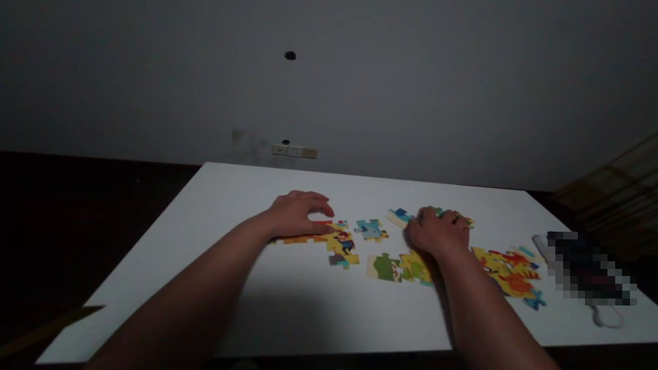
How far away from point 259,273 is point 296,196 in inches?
7.10

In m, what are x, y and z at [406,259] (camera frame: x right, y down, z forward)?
(0.136, 0.173, 0.421)

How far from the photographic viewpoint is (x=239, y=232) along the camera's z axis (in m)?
0.37

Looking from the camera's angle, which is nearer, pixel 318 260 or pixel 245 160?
pixel 318 260

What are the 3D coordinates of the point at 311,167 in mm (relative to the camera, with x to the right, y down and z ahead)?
(-105, -144, 1493)

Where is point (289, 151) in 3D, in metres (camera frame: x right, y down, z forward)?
(-0.224, -0.253, 1.378)

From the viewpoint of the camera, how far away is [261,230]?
365 mm

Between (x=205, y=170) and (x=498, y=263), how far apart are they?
0.66m

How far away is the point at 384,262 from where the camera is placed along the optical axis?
16.19 inches

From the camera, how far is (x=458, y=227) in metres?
0.44

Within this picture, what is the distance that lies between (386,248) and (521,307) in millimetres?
238

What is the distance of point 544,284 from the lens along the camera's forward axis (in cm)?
41.6

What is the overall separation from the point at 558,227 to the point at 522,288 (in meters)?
0.30

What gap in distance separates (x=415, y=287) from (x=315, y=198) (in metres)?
0.26

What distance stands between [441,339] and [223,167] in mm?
573

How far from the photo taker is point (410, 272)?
0.40 metres

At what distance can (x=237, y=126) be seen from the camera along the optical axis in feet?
4.14

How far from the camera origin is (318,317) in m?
0.32

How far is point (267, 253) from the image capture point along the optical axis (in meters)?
0.40
